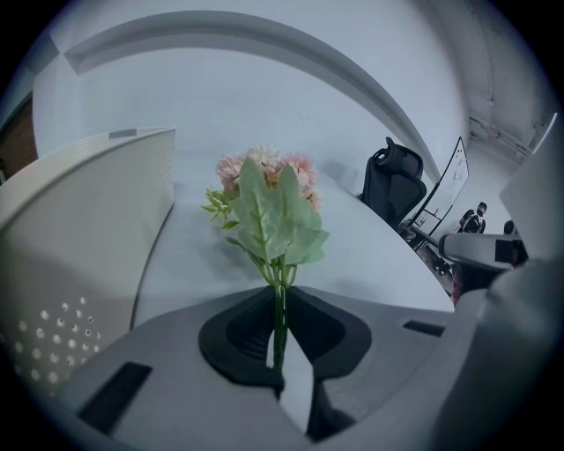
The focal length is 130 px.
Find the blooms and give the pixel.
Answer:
(270, 173)

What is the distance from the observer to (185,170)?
1.161 feet

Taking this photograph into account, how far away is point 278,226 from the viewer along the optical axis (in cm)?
10.7

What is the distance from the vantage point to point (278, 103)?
2.007ft

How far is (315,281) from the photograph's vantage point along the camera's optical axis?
180mm

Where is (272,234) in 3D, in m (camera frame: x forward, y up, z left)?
(0.106, -0.009, 0.008)

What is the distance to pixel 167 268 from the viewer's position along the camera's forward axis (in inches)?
5.14

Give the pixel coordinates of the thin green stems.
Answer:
(279, 322)

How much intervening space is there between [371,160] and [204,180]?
0.666 meters

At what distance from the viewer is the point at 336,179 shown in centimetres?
110.4

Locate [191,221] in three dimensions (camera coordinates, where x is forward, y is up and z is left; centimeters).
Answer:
(20.1, 0.4, 15.4)

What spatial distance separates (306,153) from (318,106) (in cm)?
33.2

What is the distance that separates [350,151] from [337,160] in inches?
5.80

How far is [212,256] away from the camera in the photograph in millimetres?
165

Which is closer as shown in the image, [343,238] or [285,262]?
[285,262]

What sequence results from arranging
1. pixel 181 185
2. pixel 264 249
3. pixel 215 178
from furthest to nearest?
pixel 215 178
pixel 181 185
pixel 264 249

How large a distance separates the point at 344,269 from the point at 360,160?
1223 mm

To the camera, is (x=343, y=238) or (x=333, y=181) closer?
(x=343, y=238)

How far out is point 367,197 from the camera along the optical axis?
1.776 ft
